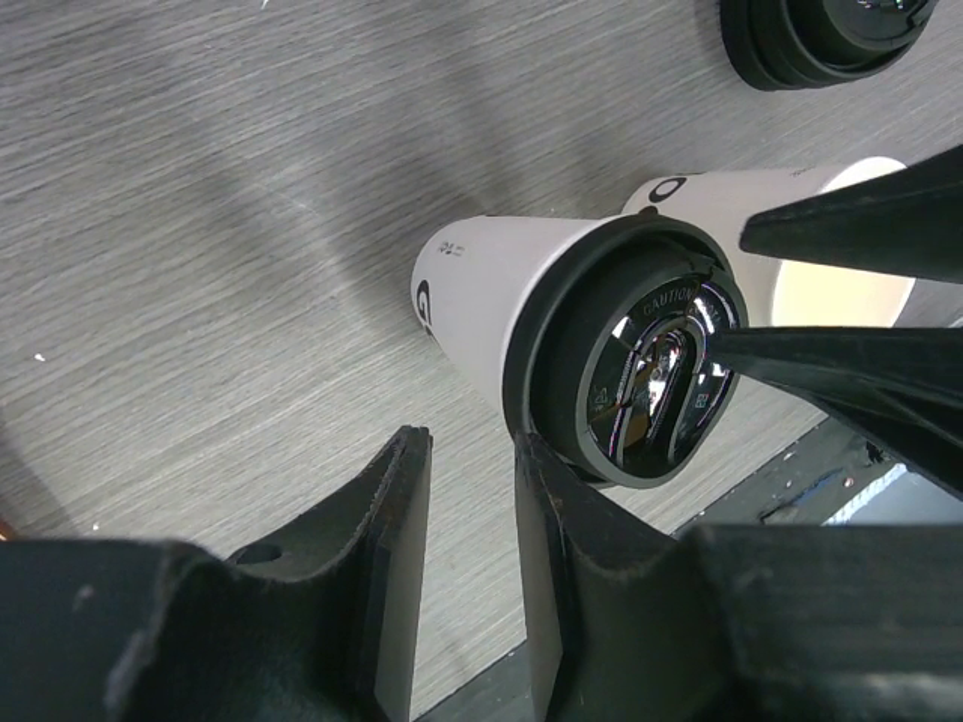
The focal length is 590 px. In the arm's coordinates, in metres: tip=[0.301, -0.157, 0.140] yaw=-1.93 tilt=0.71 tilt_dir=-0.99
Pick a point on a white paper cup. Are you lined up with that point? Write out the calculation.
White paper cup: pixel (784, 292)
Spot straight below the gripper: (340, 323)
Error right in the image ≈ 0.134 m
Error up in the image ≈ 0.021 m
Image right, in the arm's axes = (cos(yaw), sin(yaw)) = (cos(-1.93), sin(-1.93)) = (-0.352, -0.936)
Image up, in the arm's axes = (-sin(yaw), cos(yaw)) = (0.936, -0.352)
Move = error right × image right + error up × image up = 0.134 × (-0.352, -0.936) + 0.021 × (0.936, -0.352) = (-0.028, -0.133) m
Target = tip + move = (0.301, -0.157) + (-0.028, -0.133) = (0.273, -0.290) m
Length of the move = √((-0.028)² + (-0.133)²) = 0.136 m
Lined up (within 0.02 m)? 0.136 ≥ 0.02, so no
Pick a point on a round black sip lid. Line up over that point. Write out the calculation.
Round black sip lid: pixel (784, 44)
Spot straight below the gripper: (340, 323)
Error right in the image ≈ 0.207 m
Error up in the image ≈ 0.119 m
Image right, in the arm's axes = (cos(yaw), sin(yaw)) = (cos(-1.93), sin(-1.93)) = (-0.352, -0.936)
Image up, in the arm's axes = (-sin(yaw), cos(yaw)) = (0.936, -0.352)
Move = error right × image right + error up × image up = 0.207 × (-0.352, -0.936) + 0.119 × (0.936, -0.352) = (0.039, -0.236) m
Target = tip + move = (0.301, -0.157) + (0.039, -0.236) = (0.340, -0.393) m
Length of the move = √(0.039² + (-0.236)²) = 0.239 m
Lined up already (within 0.02 m)? 0.239 ≥ 0.02, so no
